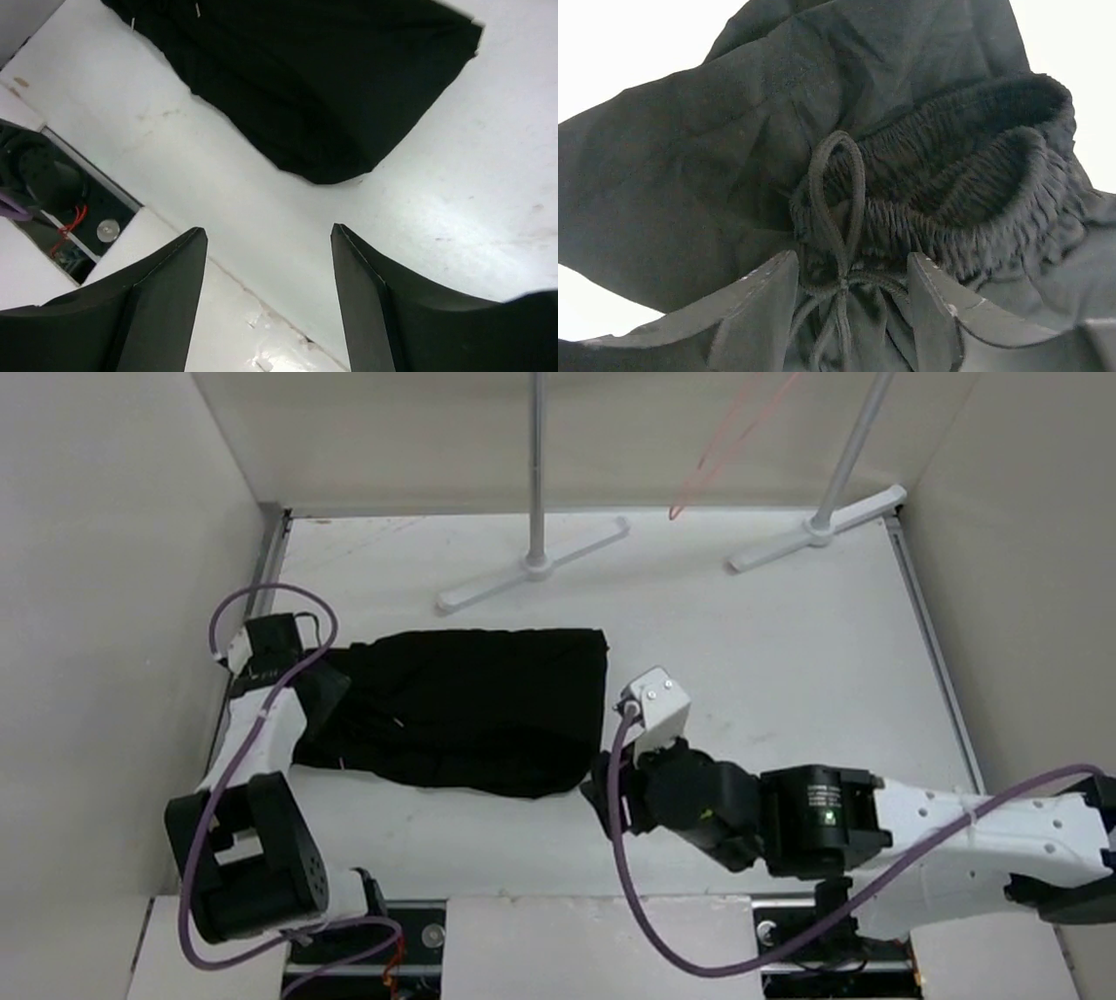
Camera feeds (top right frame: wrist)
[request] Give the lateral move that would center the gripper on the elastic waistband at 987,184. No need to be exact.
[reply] It comes to 2 inches right.
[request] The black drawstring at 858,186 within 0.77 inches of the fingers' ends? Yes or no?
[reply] no
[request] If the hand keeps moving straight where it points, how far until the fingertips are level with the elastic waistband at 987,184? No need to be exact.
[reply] Estimated 1 inch.
